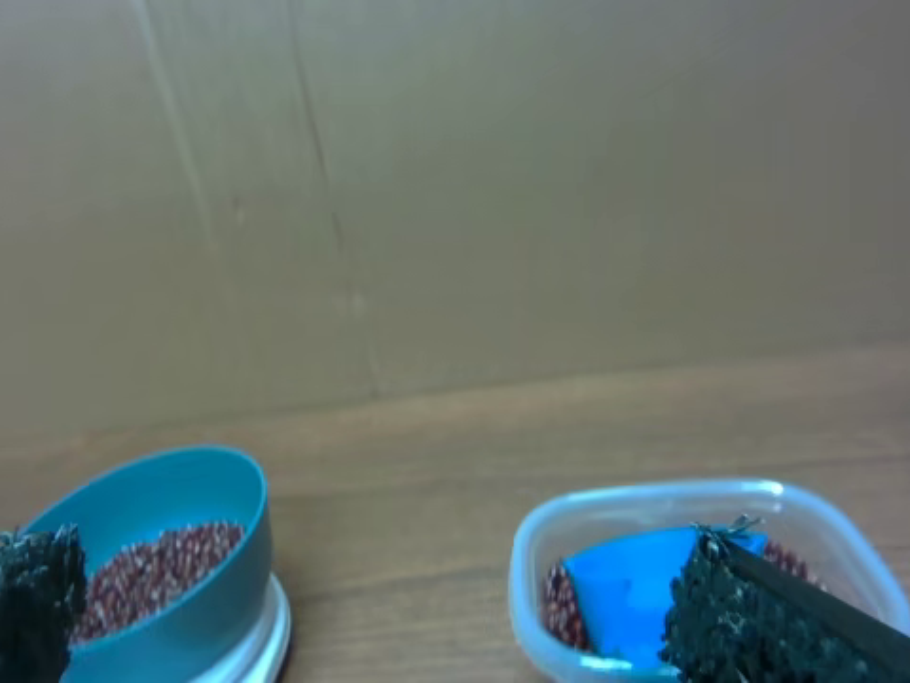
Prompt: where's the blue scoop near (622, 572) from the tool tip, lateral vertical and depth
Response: right by 11.5 cm, down by 15.8 cm, forward by 15.5 cm

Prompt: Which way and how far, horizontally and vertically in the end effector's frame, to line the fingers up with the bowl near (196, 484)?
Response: left by 13.5 cm, down by 20.0 cm

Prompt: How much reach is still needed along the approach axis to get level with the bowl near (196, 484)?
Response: 27.5 cm

